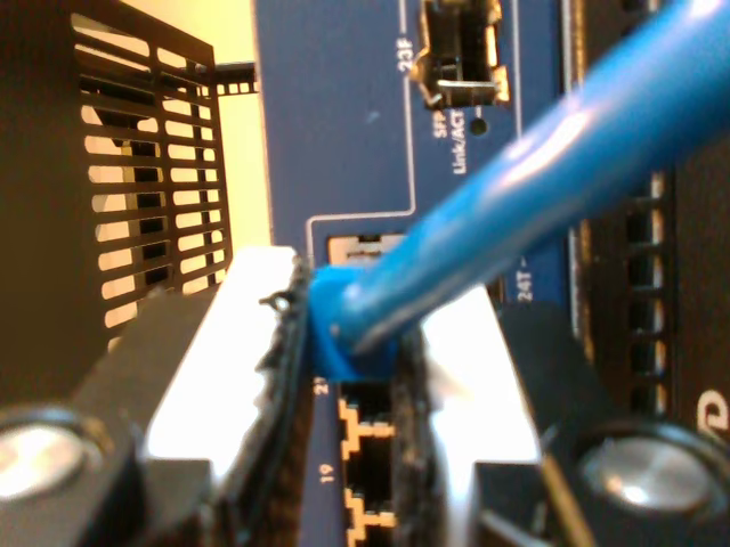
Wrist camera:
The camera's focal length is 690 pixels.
What is the distance between the camera and the point at [187, 76]? Answer in meters. Reply in plain English. -> From the viewpoint of this photo, the point at [187, 76] is 0.469 m away.
What is the distance between the camera and the point at [451, 432]? Answer in meters. Reply in plain English. -> Relative to the camera, the point at [451, 432] sits at a depth of 0.066 m.
What's the depth to the point at [67, 176]? Answer in meters. Reply in plain English. -> Along the camera's viewing axis, the point at [67, 176] is 0.316 m out.
Check which of the point at [530, 354] and the point at [379, 400] is farther from the camera. Reply in plain English. -> Of the point at [530, 354] and the point at [379, 400], the one sitting further away is the point at [379, 400].
Depth reading at the point at [94, 362]? Answer in meters. Reply in plain English. -> The camera is separated from the point at [94, 362] by 0.331 m.
